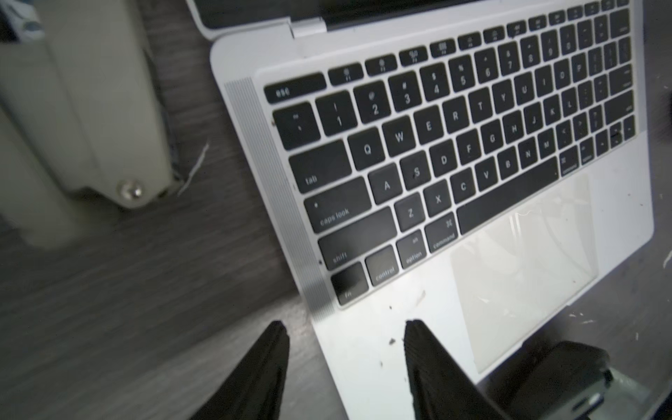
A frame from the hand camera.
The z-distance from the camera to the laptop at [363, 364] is 124 mm.
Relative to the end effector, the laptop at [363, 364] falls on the right.
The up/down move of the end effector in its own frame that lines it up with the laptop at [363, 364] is 39 mm down.
